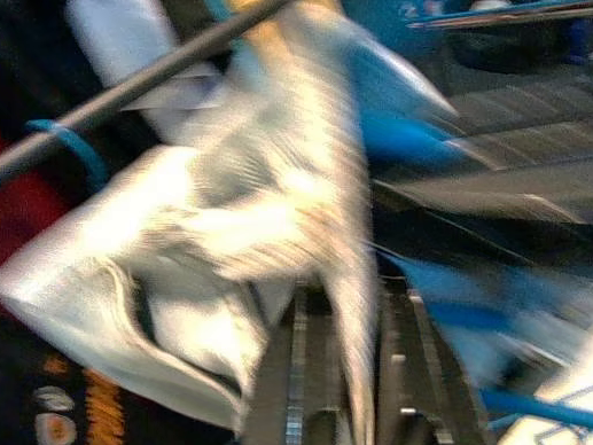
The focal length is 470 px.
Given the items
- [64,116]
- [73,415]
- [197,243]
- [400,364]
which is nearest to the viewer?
[400,364]

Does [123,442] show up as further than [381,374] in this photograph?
Yes

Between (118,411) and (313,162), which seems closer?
(313,162)

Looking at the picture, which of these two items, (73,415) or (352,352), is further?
(73,415)

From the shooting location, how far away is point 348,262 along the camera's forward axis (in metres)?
0.08

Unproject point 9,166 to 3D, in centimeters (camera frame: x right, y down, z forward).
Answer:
(-17.0, -3.3, 28.2)

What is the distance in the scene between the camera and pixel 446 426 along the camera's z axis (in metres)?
0.07

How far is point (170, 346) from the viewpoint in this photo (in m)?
0.13

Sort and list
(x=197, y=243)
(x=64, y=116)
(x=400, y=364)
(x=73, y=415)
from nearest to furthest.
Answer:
(x=400, y=364)
(x=197, y=243)
(x=64, y=116)
(x=73, y=415)

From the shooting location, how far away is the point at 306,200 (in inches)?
3.32

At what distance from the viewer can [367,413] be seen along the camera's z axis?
7.6 cm

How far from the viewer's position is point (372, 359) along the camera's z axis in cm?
7.8

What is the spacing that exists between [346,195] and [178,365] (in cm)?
7.6

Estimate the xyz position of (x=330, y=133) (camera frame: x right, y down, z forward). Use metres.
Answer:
(0.007, -0.017, 0.089)

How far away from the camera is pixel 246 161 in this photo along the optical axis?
0.347ft

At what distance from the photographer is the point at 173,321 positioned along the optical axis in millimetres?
131

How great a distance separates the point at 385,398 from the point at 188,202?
67mm

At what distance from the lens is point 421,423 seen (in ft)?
0.22

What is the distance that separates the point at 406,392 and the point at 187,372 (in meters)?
0.07

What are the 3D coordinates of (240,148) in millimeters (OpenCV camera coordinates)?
(-13, -17, 107)

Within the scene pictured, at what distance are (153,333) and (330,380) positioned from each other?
78 millimetres

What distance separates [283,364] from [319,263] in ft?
0.06

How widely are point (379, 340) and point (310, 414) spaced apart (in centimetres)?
1.8
